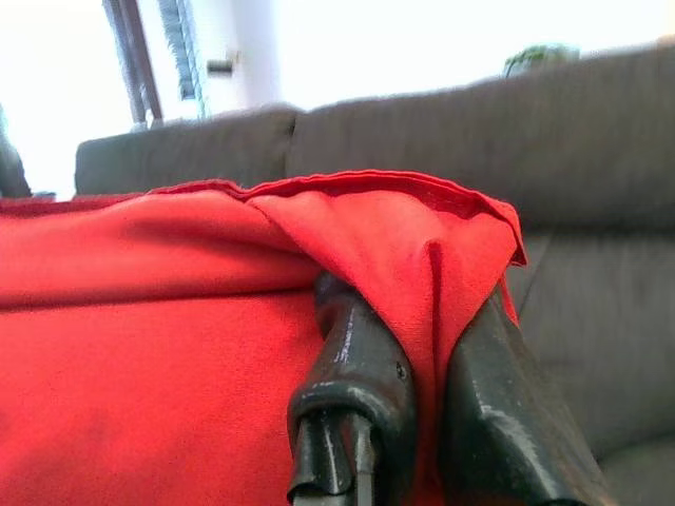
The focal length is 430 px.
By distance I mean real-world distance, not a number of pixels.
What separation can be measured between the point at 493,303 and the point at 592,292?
473 mm

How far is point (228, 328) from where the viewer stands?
9.9cm

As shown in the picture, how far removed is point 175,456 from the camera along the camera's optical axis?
0.268 ft

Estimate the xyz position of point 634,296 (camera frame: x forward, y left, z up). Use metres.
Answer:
(0.443, -0.315, -0.050)

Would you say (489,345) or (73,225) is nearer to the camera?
(489,345)

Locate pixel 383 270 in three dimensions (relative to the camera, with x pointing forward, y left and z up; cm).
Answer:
(6.4, -0.7, -0.3)

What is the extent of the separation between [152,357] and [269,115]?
0.72m

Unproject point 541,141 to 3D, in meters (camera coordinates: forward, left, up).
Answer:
(0.469, -0.229, 0.119)

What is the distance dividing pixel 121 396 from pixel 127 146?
35.04 inches

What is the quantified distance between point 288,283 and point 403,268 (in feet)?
0.14

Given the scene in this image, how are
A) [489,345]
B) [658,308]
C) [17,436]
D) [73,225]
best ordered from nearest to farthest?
1. [489,345]
2. [17,436]
3. [73,225]
4. [658,308]

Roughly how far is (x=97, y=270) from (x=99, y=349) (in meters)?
0.02

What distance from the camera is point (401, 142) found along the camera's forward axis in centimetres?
55.7

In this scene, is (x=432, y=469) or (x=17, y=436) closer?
(x=432, y=469)

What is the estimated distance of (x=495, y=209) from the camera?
0.275ft

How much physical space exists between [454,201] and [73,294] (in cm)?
9.5

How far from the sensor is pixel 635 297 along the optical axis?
44.2cm

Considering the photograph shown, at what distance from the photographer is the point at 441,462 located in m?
0.06

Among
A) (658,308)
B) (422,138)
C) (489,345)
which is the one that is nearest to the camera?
(489,345)

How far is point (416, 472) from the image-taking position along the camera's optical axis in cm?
5.8

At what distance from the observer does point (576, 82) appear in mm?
450

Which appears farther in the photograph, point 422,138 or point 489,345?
point 422,138

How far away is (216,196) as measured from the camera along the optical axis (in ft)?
0.35
